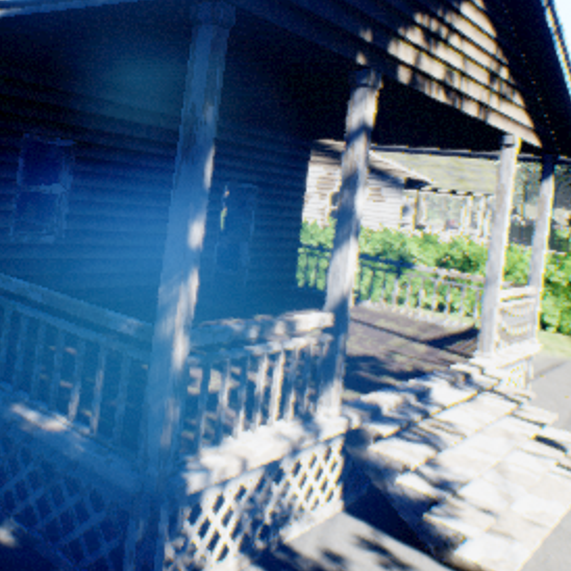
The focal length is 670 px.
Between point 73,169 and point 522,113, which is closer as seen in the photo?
point 73,169

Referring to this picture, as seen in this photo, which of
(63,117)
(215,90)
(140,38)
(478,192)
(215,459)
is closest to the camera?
(215,90)

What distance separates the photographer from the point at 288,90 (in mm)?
8432

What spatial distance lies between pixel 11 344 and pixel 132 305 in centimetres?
353

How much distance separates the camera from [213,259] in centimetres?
1329

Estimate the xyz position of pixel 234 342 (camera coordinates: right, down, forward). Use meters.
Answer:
(-0.77, 0.74, 9.78)

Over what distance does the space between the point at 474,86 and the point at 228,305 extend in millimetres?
5800

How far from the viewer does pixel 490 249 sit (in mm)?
11175

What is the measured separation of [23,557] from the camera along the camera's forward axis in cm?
561

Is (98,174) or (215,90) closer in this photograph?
(215,90)

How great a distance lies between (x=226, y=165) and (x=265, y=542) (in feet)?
26.4

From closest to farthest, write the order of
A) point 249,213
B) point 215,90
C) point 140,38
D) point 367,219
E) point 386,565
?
point 215,90 < point 140,38 < point 386,565 < point 249,213 < point 367,219

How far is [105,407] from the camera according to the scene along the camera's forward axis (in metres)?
6.32

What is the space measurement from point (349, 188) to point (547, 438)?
17.4ft

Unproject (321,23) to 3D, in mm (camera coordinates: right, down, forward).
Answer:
(325, -2289, 5677)

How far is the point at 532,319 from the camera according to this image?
13.4 m

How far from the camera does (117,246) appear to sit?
36.1 ft

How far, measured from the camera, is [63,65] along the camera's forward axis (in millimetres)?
8114

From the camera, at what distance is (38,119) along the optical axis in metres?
9.03

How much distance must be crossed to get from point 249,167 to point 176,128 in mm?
2471

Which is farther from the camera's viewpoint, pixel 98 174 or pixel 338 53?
pixel 98 174

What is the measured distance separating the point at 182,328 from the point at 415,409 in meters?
4.12

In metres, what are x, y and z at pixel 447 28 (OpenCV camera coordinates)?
(1.90, -3.09, 8.02)
